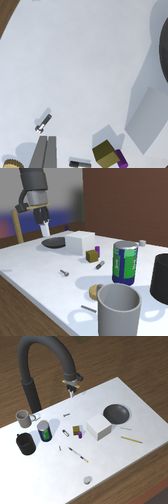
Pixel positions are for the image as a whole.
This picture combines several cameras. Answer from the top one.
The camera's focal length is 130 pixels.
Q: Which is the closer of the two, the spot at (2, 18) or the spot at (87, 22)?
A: the spot at (87, 22)
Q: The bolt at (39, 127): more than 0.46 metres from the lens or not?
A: no
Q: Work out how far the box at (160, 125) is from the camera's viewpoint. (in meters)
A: around 0.183 metres
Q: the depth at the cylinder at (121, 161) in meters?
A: around 0.240 metres
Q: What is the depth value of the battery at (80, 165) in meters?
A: around 0.255 metres
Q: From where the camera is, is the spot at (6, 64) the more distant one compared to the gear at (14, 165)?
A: no
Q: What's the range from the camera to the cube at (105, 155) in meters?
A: around 0.227 metres
